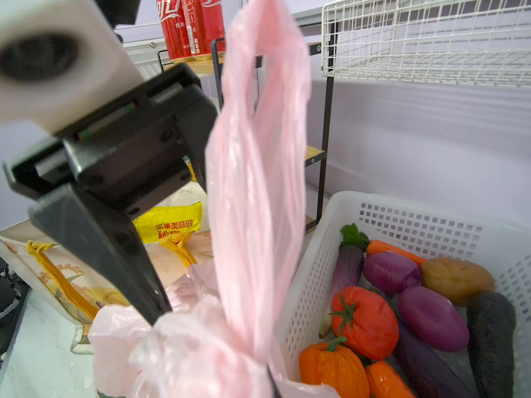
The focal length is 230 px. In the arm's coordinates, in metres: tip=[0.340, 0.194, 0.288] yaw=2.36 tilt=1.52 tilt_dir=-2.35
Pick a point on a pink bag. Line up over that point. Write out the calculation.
Pink bag: pixel (203, 354)
Where the gripper would land: (229, 320)
Offset right in the picture ≈ -0.006 m
Offset up in the picture ≈ -0.021 m
Picture right, in the arm's axes = (cos(yaw), sin(yaw)) = (cos(2.36), sin(2.36)) = (-0.710, 0.704)
Picture up, in the arm's axes = (-sin(yaw), cos(yaw)) = (-0.704, -0.710)
Move = offset right × picture right + offset up × picture up = -0.006 × (-0.710, 0.704) + (-0.021) × (-0.704, -0.710) = (0.019, 0.011) m
New position = tip + move = (0.340, 0.194) + (0.019, 0.011) = (0.359, 0.205) m
Length of the move = √(0.019² + 0.011²) = 0.022 m
Lined up before moving (within 0.02 m)? 0.022 ≥ 0.02, so no
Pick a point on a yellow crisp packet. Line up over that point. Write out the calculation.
Yellow crisp packet: pixel (167, 221)
Where the gripper would land: (229, 320)
Offset right in the picture ≈ -0.100 m
Offset up in the picture ≈ 0.205 m
Picture right, in the arm's axes = (cos(yaw), sin(yaw)) = (cos(2.36), sin(2.36)) = (-0.710, 0.704)
Picture up, in the arm's axes = (-sin(yaw), cos(yaw)) = (-0.704, -0.710)
Move = offset right × picture right + offset up × picture up = -0.100 × (-0.710, 0.704) + 0.205 × (-0.704, -0.710) = (-0.073, -0.216) m
New position = tip + move = (0.340, 0.194) + (-0.073, -0.216) = (0.267, -0.022) m
Length of the move = √((-0.073)² + (-0.216)²) = 0.228 m
Lined up before moving (within 0.02 m)? 0.228 ≥ 0.02, so no
